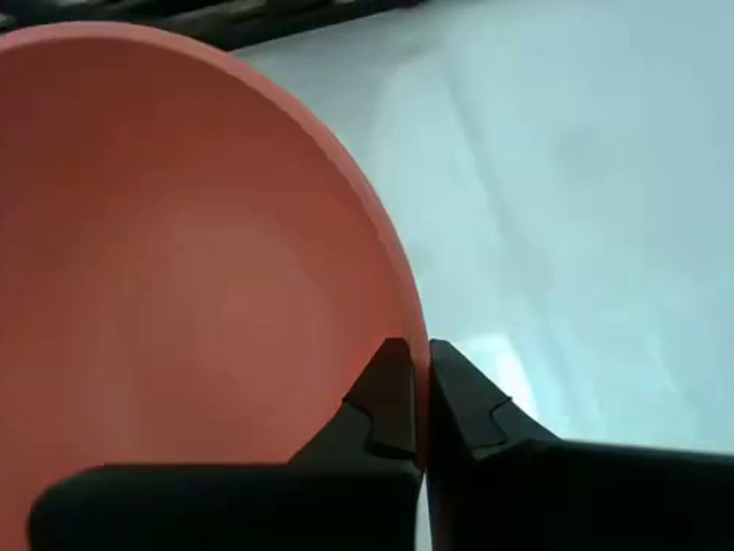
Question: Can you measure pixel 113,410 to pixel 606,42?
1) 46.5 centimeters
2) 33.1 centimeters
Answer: 1

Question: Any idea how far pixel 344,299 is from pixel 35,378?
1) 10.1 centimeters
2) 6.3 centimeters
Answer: 1

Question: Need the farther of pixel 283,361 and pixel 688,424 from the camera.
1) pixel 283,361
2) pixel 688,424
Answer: 2

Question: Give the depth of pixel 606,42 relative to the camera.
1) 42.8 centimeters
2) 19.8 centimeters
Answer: 1

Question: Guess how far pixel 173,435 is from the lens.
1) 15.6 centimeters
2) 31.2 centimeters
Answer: 1

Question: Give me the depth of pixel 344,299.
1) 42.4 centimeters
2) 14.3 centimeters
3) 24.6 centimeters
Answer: 2

